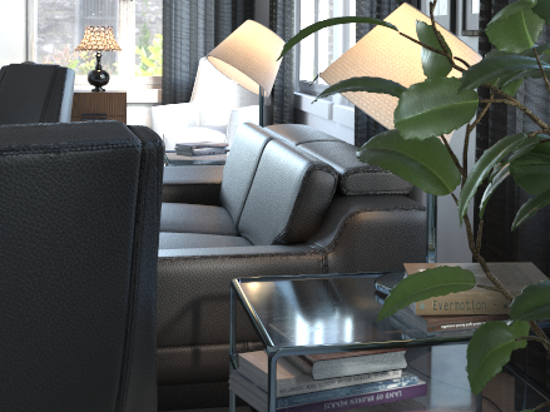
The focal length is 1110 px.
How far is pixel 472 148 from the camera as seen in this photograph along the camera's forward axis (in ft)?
11.8

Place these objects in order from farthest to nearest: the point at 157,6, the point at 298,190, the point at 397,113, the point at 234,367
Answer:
the point at 157,6 → the point at 298,190 → the point at 234,367 → the point at 397,113

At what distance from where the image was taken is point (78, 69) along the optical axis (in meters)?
7.24

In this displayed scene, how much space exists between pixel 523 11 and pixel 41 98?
3.93 meters

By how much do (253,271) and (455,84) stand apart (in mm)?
1340

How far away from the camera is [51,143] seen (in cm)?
159

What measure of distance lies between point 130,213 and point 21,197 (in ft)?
0.59

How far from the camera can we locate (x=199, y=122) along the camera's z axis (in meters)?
7.14

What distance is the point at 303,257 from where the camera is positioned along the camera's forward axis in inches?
106

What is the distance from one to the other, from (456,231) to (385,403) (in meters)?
1.69

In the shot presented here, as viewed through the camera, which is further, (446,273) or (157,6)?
(157,6)

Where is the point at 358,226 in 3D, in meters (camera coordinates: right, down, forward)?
(0.20, 0.05, 2.69)

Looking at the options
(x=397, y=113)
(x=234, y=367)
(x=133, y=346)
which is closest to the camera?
(x=397, y=113)

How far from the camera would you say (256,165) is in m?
3.61

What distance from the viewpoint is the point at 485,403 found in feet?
7.16

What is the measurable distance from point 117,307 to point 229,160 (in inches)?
96.8

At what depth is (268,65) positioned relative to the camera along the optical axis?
15.6ft

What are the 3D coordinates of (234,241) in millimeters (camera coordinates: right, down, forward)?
(-115, 101, 3362)

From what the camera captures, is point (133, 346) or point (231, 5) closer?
point (133, 346)

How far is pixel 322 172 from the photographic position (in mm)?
2881

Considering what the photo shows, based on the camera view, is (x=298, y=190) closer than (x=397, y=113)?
No

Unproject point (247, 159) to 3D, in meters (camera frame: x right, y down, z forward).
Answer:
(-0.09, -0.16, 3.80)

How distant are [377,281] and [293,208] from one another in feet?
1.78
